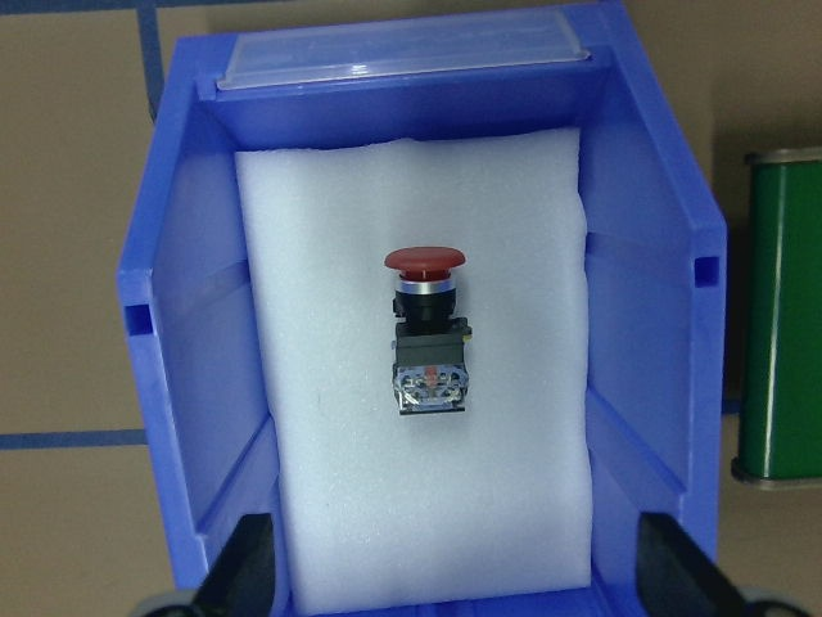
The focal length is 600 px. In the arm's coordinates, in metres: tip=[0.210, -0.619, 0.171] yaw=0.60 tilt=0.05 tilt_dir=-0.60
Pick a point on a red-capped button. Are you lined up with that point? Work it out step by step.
Red-capped button: pixel (418, 262)
Where the gripper would land: (437, 387)
Error right in the picture ≈ -0.008 m
Error up in the picture ≈ 0.061 m
Picture right, in the arm's axes = (cos(yaw), sin(yaw)) = (cos(0.60), sin(0.60)) = (0.825, 0.565)
Picture up, in the arm's axes = (-sin(yaw), cos(yaw)) = (-0.565, 0.825)
Move = error right * picture right + error up * picture up = -0.008 * (0.825, 0.565) + 0.061 * (-0.565, 0.825) = (-0.041, 0.046) m
New position = tip + move = (0.210, -0.619) + (-0.041, 0.046) = (0.169, -0.573) m
Length of the move = sqrt((-0.041)^2 + 0.046^2) = 0.062 m
Lined up (within 0.02 m)? 0.062 >= 0.02, so no
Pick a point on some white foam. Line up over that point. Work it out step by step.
White foam: pixel (441, 507)
Where the gripper would land: (437, 387)
Error right in the picture ≈ 0.002 m
Error up in the picture ≈ -0.078 m
Picture right, in the arm's axes = (cos(yaw), sin(yaw)) = (cos(0.60), sin(0.60)) = (0.825, 0.565)
Picture up, in the arm's axes = (-sin(yaw), cos(yaw)) = (-0.565, 0.825)
Move = error right * picture right + error up * picture up = 0.002 * (0.825, 0.565) + (-0.078) * (-0.565, 0.825) = (0.046, -0.063) m
New position = tip + move = (0.210, -0.619) + (0.046, -0.063) = (0.256, -0.682) m
Length of the move = sqrt(0.046^2 + (-0.063)^2) = 0.078 m
Lined up already (within 0.02 m)? 0.078 >= 0.02, so no
